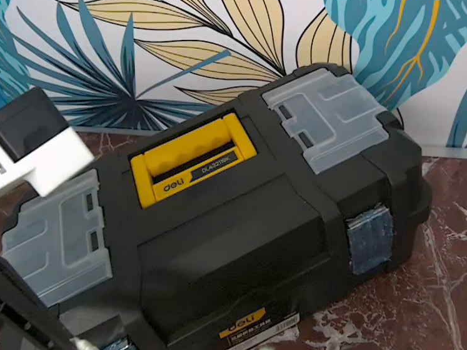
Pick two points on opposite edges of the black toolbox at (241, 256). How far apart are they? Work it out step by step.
Real size ~ 23.7 cm
Endpoints: (170, 128), (282, 330)
Size in pixels = sqrt((282 - 170)**2 + (330 - 128)**2) = 231 px
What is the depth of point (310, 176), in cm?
38.5
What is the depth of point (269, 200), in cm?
37.7
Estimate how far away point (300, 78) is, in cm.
48.5
